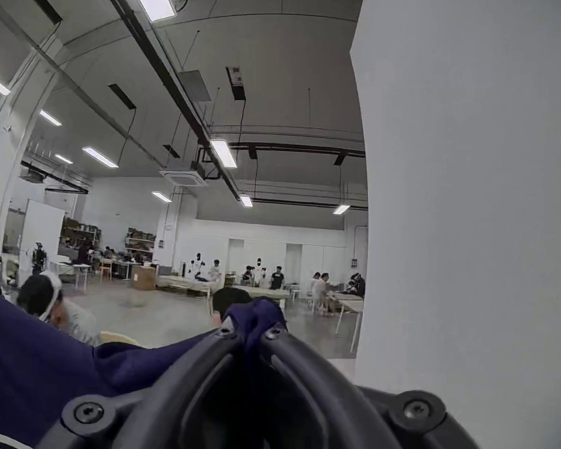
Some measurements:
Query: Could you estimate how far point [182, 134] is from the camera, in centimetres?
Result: 676.2 cm from the camera.
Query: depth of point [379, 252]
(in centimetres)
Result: Roughly 108.2 cm.
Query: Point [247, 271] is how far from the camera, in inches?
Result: Point [247, 271] sits about 334.6 in away.
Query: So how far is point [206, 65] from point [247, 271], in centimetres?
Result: The distance is about 692.0 cm.
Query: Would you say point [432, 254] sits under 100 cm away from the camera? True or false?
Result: true
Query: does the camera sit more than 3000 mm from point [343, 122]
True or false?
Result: true
